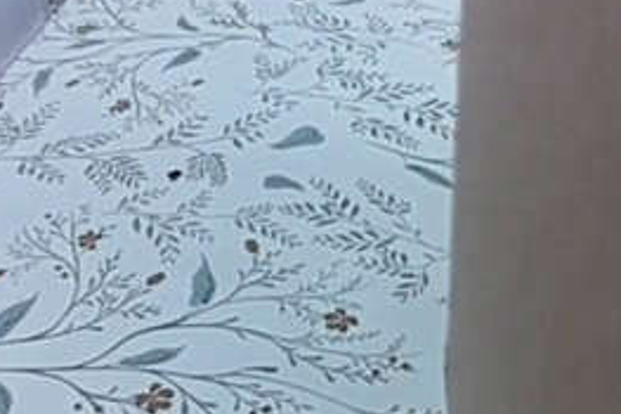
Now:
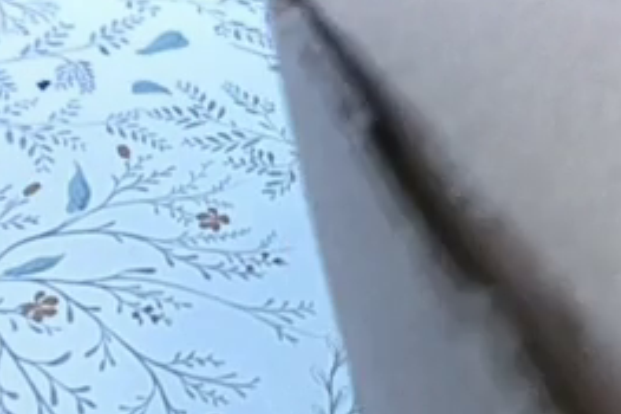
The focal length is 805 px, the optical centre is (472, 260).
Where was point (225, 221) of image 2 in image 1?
[353, 322]
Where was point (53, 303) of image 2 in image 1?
[168, 396]
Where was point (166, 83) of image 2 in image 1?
[299, 179]
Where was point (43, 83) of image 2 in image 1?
[174, 174]
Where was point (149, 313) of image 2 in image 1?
[267, 413]
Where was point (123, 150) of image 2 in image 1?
[252, 244]
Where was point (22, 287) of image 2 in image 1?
[138, 377]
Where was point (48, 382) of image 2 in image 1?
out of view
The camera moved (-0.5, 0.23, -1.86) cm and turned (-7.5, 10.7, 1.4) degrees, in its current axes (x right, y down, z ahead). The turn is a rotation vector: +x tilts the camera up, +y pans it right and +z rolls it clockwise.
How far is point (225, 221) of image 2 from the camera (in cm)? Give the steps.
Match in image 1: (353, 322)
Lens distortion: too large to triangulate
Estimated depth ≈ 36.5 cm
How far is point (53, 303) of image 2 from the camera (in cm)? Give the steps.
Match in image 1: (168, 396)
Lens distortion: too large to triangulate
Estimated depth ≈ 31.7 cm
